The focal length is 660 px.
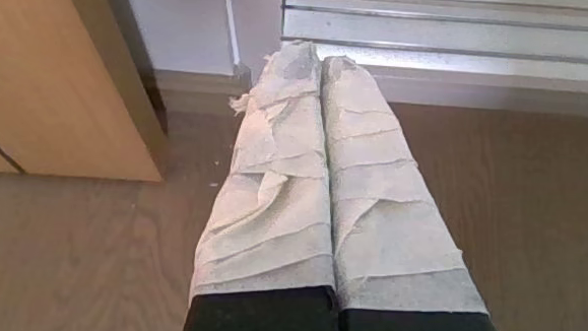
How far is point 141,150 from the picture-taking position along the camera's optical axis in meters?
0.633

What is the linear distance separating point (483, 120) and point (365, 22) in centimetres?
18.4

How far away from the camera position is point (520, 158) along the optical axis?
0.778 meters

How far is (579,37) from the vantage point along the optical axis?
0.753 m

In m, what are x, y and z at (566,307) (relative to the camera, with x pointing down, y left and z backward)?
(0.145, -0.281, -0.724)

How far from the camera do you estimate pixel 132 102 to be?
0.561 metres

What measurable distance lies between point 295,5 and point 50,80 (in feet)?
1.135

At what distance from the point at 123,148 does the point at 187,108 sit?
14.9cm

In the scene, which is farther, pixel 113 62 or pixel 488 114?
pixel 488 114

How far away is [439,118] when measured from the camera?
791mm

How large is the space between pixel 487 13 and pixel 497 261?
0.277 meters

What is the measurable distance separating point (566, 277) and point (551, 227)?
2.12 inches

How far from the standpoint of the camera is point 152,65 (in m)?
0.700

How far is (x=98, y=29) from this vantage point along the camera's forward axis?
0.445 metres

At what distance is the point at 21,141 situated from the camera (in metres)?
0.623

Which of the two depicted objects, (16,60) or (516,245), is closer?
(16,60)

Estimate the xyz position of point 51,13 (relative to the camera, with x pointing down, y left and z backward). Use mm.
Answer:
(-96, 154, -401)

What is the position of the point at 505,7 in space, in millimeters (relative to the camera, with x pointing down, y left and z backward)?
(-183, -242, -764)

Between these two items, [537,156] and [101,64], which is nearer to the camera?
[101,64]

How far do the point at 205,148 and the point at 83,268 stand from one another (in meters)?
0.187

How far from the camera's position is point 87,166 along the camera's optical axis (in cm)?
68.2
